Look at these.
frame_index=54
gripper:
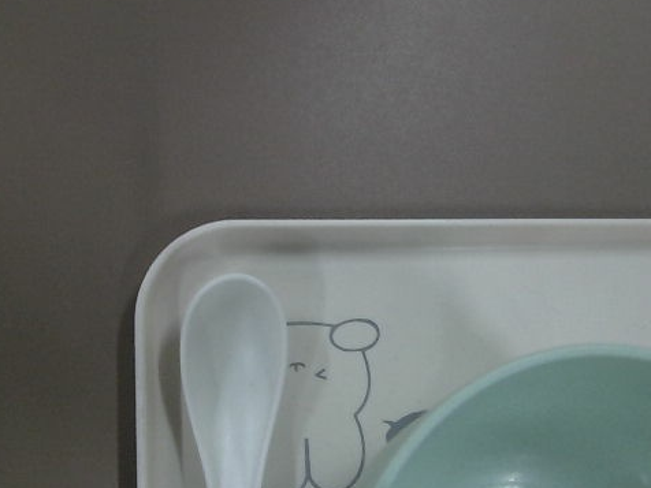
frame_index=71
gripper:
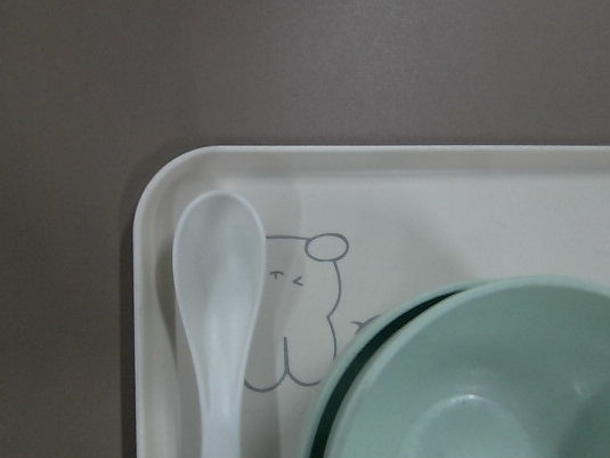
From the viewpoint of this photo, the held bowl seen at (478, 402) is nine inches away.
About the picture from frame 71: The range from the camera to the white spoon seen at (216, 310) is eight inches.
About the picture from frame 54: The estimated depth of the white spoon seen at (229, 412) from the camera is eight inches.
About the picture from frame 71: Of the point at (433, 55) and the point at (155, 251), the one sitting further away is the point at (433, 55).
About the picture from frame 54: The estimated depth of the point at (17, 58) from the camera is nine inches.
